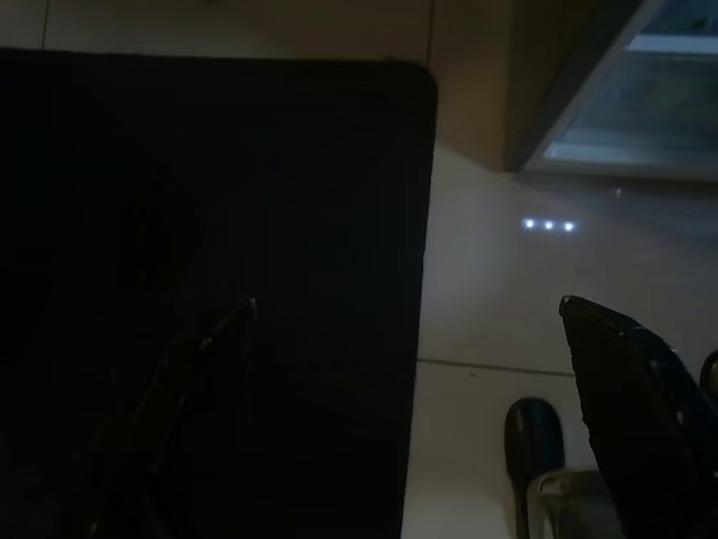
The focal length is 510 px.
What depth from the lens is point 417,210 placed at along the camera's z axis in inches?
26.25

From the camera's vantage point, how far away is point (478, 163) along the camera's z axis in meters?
0.66

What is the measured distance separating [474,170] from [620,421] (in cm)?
60.7

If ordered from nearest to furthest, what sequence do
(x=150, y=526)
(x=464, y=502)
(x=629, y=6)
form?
1. (x=150, y=526)
2. (x=629, y=6)
3. (x=464, y=502)

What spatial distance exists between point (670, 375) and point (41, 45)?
966 millimetres

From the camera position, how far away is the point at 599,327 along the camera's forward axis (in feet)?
0.30

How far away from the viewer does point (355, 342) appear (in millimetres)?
664

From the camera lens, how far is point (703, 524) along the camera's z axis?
6.5 cm

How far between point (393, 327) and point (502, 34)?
16.34 inches

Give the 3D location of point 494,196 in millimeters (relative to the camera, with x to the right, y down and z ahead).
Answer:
(178, -95, 656)

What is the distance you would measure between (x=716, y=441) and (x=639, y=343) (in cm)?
1.9

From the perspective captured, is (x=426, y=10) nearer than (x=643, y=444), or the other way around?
(x=643, y=444)

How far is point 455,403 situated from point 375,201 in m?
0.28

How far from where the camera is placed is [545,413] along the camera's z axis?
2.009 feet

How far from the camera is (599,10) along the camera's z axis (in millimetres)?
293

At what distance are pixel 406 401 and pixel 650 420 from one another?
59.3cm

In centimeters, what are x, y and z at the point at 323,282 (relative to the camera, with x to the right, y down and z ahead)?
(-4.7, 1.8, 67.4)

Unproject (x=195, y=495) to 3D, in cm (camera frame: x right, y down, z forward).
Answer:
(-2.6, 3.5, 7.9)

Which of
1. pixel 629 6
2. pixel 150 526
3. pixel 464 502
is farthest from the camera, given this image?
pixel 464 502

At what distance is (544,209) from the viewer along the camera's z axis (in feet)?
2.12

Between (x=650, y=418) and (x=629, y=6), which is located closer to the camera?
(x=650, y=418)

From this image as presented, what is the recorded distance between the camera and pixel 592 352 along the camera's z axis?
96 millimetres
